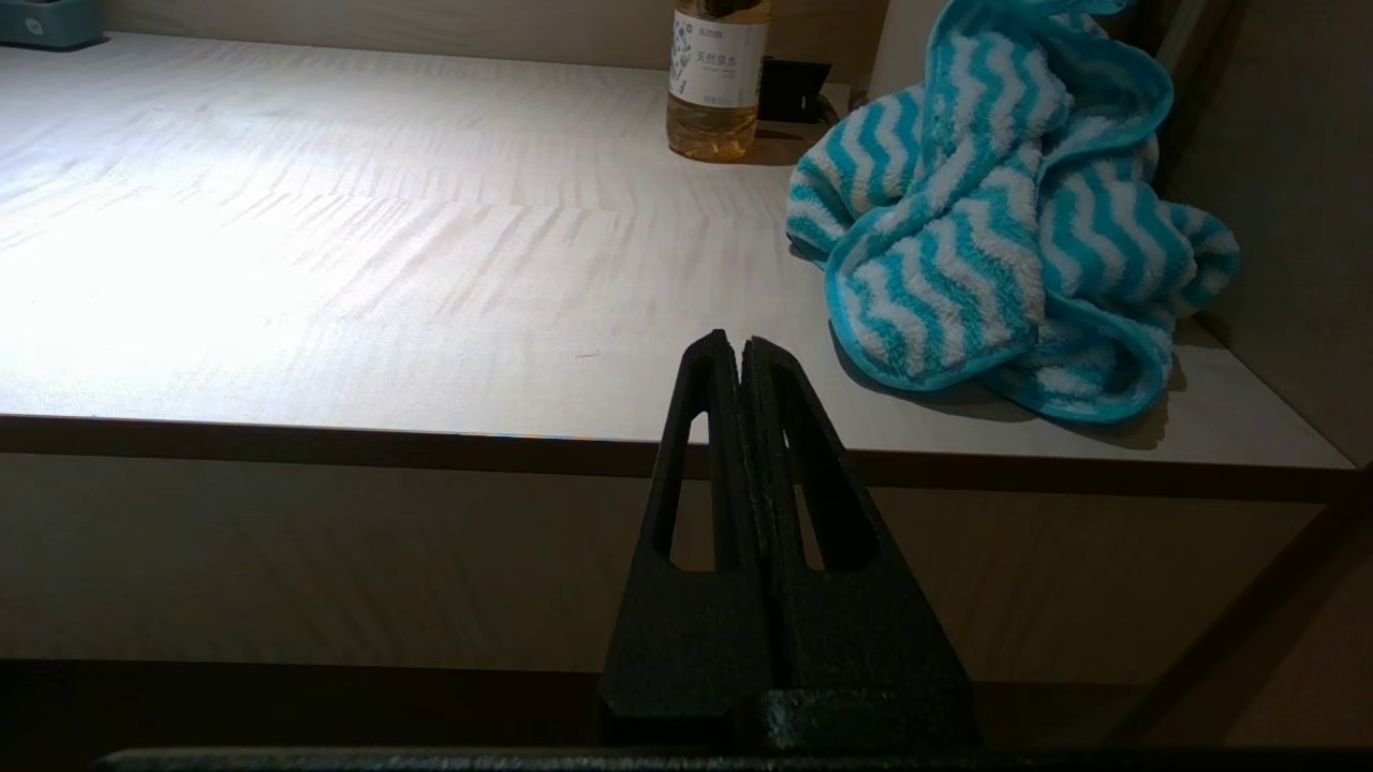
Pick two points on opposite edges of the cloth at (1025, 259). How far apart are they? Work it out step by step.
Actual size ≈ 19.2 cm
Edge pixels: (927, 46), (1101, 422)
Size in pixels = √((1101 - 927)² + (422 - 46)²) = 414 px
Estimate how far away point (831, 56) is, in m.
0.670
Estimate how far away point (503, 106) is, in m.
0.567
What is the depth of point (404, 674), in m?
0.354
